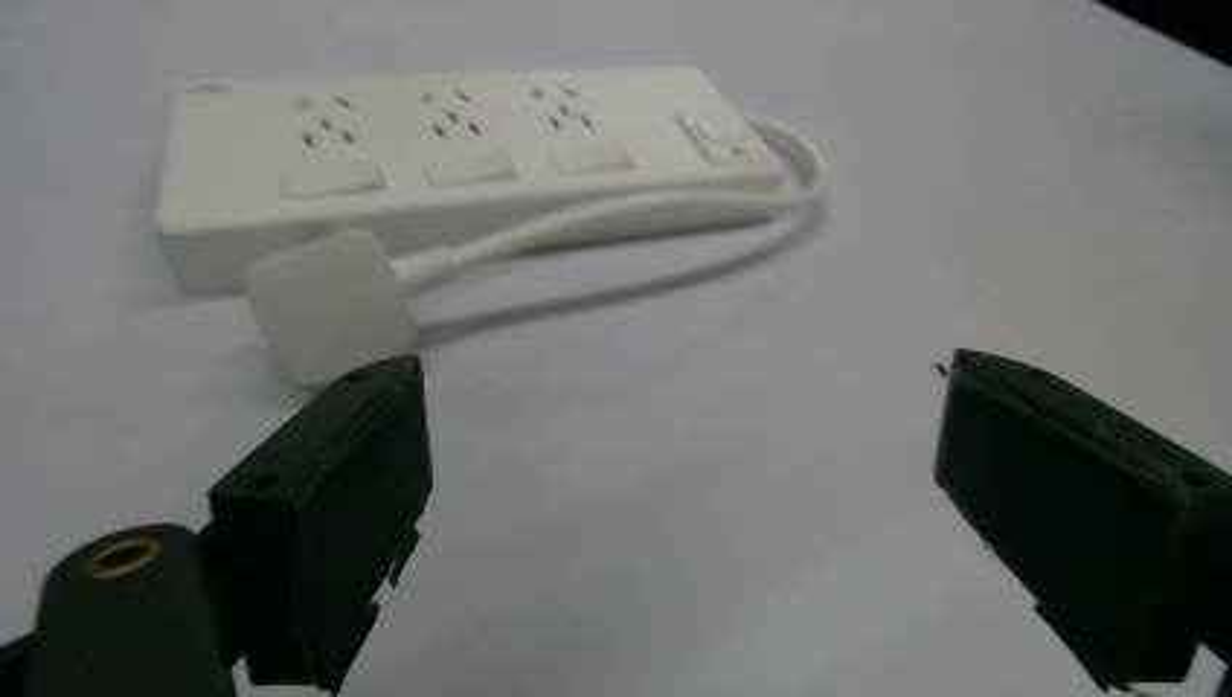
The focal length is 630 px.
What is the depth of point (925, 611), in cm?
16.0
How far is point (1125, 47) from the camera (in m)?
0.484
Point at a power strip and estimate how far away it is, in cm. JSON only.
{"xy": [434, 158], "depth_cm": 21.6}
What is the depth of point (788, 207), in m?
0.247
